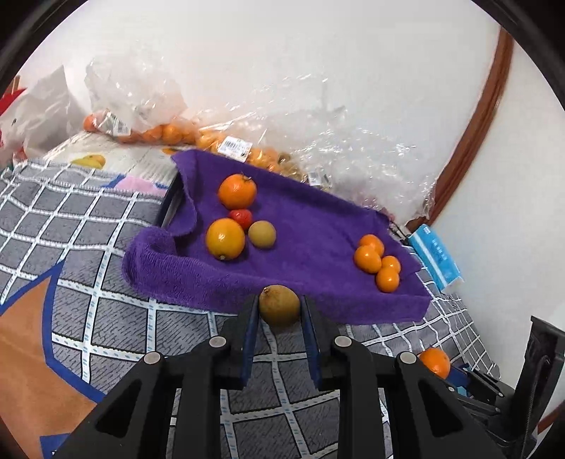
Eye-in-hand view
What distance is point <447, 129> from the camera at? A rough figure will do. About 45 centimeters
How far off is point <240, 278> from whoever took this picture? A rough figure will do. About 13 centimeters
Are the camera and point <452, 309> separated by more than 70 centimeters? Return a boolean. False
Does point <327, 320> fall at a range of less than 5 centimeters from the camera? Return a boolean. False
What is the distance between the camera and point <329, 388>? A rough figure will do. About 6 centimeters
